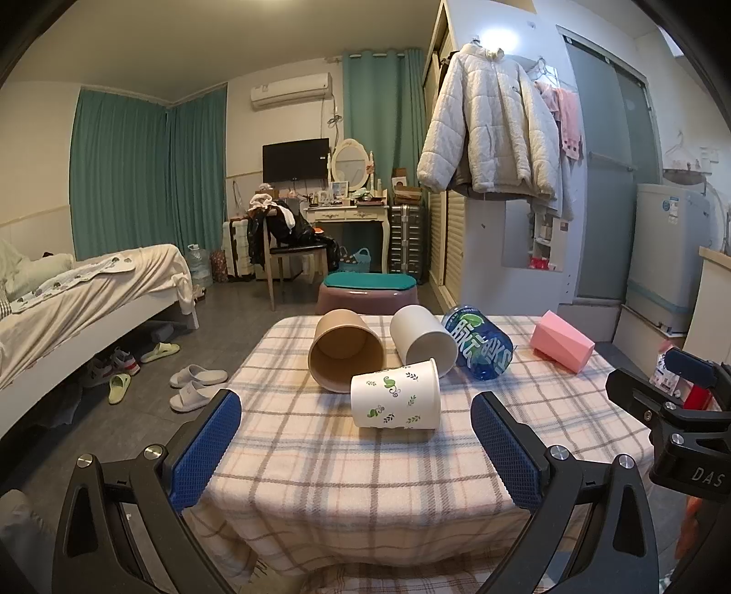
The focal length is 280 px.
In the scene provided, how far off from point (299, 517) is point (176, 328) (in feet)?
6.402

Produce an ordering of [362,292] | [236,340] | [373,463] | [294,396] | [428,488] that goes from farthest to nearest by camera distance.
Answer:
1. [236,340]
2. [362,292]
3. [294,396]
4. [373,463]
5. [428,488]

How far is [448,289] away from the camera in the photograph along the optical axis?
1.854 metres

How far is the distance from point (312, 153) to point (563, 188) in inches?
91.78

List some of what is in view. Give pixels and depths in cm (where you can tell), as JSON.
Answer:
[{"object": "pink faceted cup", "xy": [562, 342], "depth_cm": 32.7}, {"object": "checked tablecloth", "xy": [347, 462], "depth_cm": 23.0}, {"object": "plain white cup", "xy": [423, 341], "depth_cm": 32.9}, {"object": "teal cushion", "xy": [369, 282], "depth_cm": 93.4}, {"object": "bed", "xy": [82, 292]}, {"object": "brown paper cup", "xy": [344, 350], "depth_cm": 38.5}]

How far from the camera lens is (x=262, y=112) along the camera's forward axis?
243.4 cm

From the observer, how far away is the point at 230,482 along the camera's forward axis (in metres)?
0.198

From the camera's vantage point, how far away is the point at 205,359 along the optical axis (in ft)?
4.393

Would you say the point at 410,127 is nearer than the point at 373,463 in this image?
No

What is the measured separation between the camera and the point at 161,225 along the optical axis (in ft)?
9.468

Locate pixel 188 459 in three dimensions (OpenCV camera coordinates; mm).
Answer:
(-49, 44, 64)

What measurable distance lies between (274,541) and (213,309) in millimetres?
2160

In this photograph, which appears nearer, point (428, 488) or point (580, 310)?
point (428, 488)

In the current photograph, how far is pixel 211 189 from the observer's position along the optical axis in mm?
2852

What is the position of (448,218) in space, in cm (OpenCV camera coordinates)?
(67.2, -67.5, 186.3)

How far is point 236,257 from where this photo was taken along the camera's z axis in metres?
2.680

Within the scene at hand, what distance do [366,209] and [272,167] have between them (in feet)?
3.934

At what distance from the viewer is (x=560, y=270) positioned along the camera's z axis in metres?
1.238
